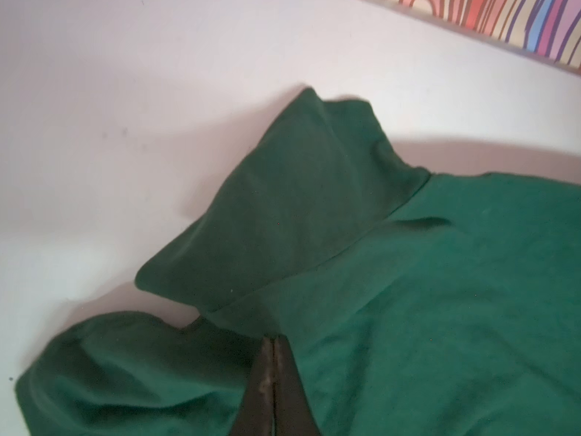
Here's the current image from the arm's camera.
Input: How much deeper does the spot at x=300, y=110 sit in the image than the spot at x=261, y=351? Use a full sentence.
Output: How much farther the spot at x=300, y=110 is than the spot at x=261, y=351 from the camera: 12.4 cm.
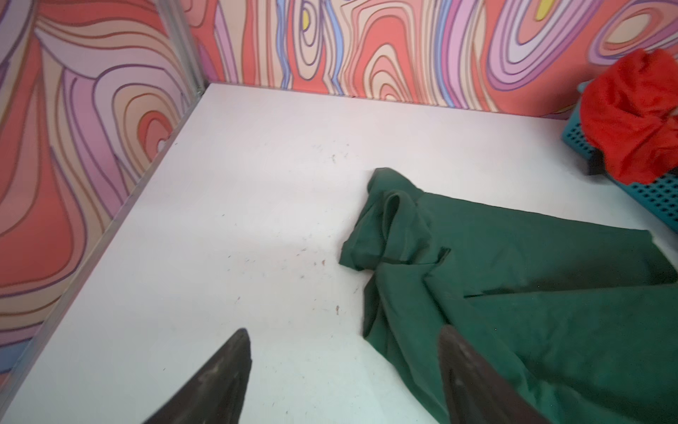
Input: How much deeper does the spot at x=461, y=51 sit in the image than the spot at x=443, y=411? Use a full sentence.
Output: How much farther the spot at x=461, y=51 is than the spot at x=443, y=411 from the camera: 28.7 cm.
